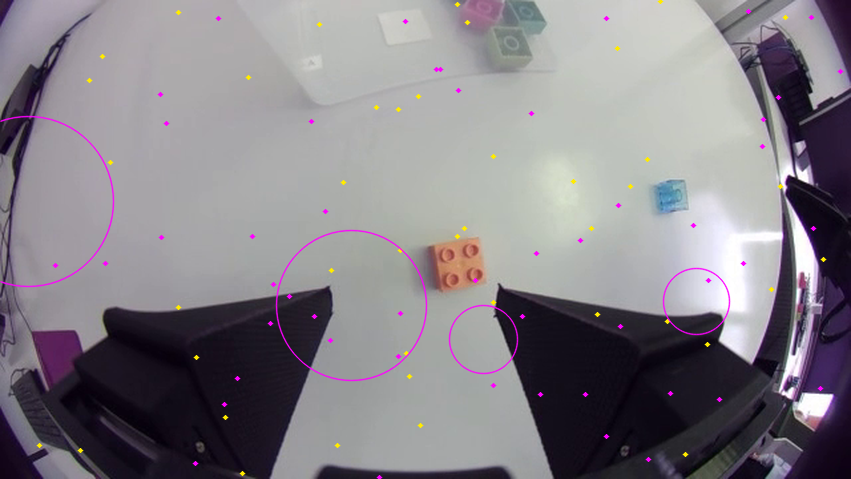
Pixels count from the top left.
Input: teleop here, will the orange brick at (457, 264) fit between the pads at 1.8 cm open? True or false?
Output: False
